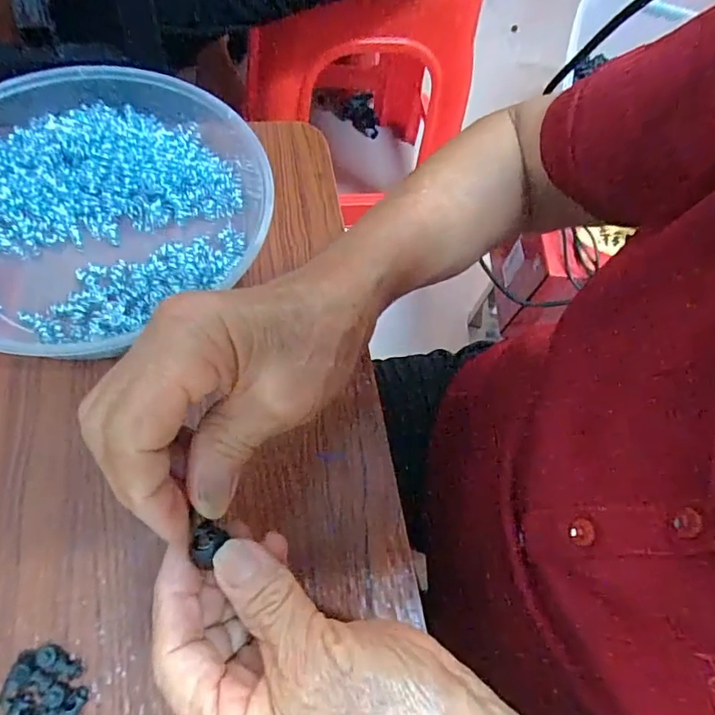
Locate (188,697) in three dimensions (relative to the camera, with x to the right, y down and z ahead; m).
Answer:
(-0.054, 0.109, 0.159)

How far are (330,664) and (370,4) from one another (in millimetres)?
733

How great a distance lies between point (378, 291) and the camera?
0.675ft

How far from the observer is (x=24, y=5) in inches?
17.80

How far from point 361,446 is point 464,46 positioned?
30.17 inches

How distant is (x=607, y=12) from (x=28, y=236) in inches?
60.75

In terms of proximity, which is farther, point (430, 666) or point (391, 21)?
point (391, 21)

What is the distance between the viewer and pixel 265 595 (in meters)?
0.180

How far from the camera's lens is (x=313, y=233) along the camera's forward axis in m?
0.361

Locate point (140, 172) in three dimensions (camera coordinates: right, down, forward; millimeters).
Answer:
(-147, -124, 333)

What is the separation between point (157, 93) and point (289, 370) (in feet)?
0.977

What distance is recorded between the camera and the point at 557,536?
25.4 centimetres

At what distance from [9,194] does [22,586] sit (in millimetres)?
246

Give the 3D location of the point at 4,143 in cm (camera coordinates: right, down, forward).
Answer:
(-24.5, -14.7, 33.6)

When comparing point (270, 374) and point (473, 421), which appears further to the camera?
point (473, 421)

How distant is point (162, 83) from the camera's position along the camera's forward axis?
1.175 ft

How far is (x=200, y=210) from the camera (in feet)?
1.154

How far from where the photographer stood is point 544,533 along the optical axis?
10.24 inches

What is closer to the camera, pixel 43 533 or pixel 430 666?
pixel 430 666

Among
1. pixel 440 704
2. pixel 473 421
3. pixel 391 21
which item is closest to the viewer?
pixel 440 704

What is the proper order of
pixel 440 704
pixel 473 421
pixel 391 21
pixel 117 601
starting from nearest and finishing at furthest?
pixel 440 704
pixel 117 601
pixel 473 421
pixel 391 21

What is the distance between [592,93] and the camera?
270mm

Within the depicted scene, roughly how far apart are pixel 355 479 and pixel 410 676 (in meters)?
0.126
